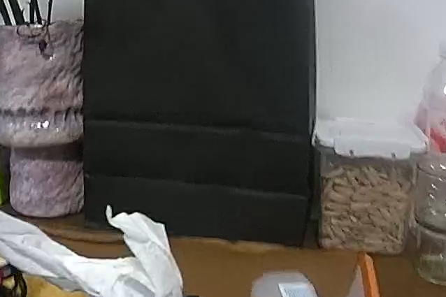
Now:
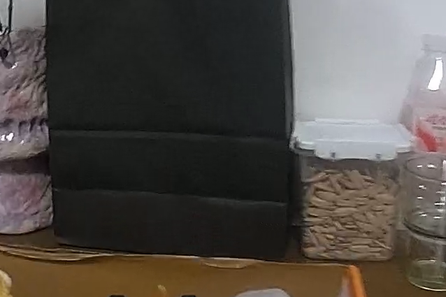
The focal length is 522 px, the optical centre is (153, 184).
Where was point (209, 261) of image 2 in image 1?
[234, 245]
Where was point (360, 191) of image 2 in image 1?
[375, 187]
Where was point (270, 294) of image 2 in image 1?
[291, 277]
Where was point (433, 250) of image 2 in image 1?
[441, 246]
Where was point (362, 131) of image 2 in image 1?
[379, 132]
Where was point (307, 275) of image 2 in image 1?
[324, 265]
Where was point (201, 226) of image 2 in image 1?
[225, 215]
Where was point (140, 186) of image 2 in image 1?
[169, 175]
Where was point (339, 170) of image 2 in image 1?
[356, 167]
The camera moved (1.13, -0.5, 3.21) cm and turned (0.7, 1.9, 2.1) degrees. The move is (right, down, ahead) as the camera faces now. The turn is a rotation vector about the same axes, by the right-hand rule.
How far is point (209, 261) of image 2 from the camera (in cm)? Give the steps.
Same point in image 1: (234, 245)
Lens distortion: small
Without the rotation = (234, 245) rotated by (-0.7, -1.9, -2.1) degrees = (219, 248)
Parallax in y = 248 − 261 = -13 px
Pixels from centre = 248 − 184 = 64 px
Depth = (focal length × move down − pixels from centre × move ahead) ÷ parallax = (522 × (-0.5) − 64 × 3.21) ÷ (-13) = (-261 − 205.44) ÷ (-13) = -466.44 ÷ (-13) = 35.9 cm
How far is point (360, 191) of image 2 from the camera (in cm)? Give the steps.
Same point in image 1: (375, 187)
Lens distortion: too large to triangulate
Depth by eye ≈ 47.0 cm
